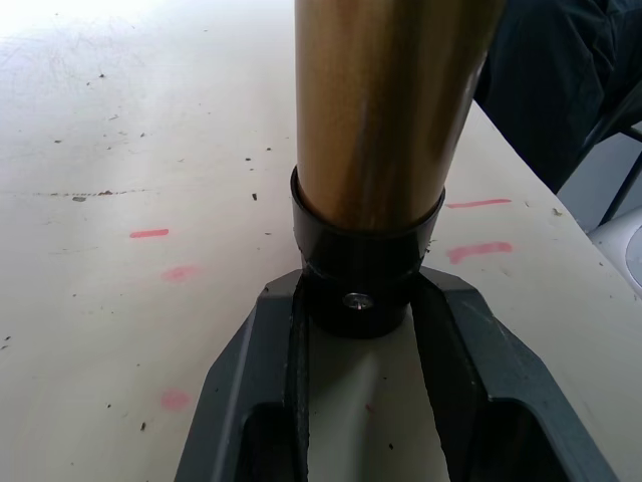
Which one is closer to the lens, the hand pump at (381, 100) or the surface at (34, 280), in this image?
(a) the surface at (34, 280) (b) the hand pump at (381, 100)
(b)
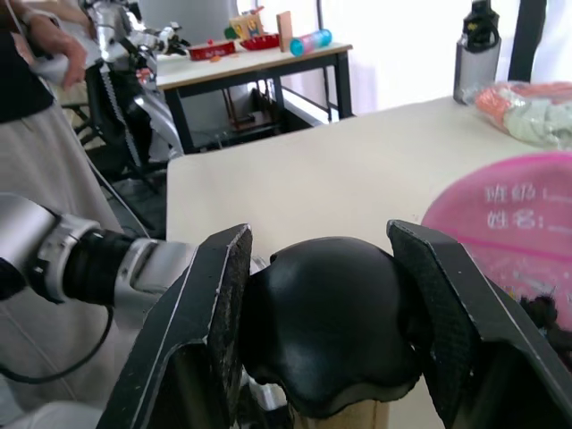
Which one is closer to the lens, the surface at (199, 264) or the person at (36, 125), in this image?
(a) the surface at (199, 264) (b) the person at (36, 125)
(a)
